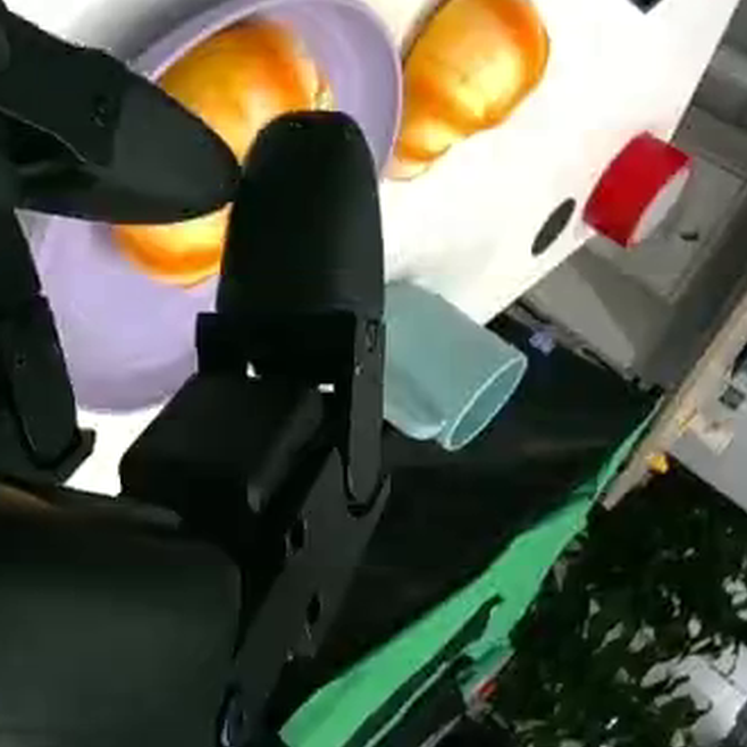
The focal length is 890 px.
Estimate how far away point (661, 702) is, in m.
3.66
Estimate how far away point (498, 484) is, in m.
1.11
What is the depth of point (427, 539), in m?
1.06
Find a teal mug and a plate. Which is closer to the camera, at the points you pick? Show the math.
Teal mug: pixel (439, 382), depth ≈ 54.4 cm
Plate: pixel (359, 55), depth ≈ 37.1 cm
Depths: 37.1 < 54.4
Closer to the camera: plate
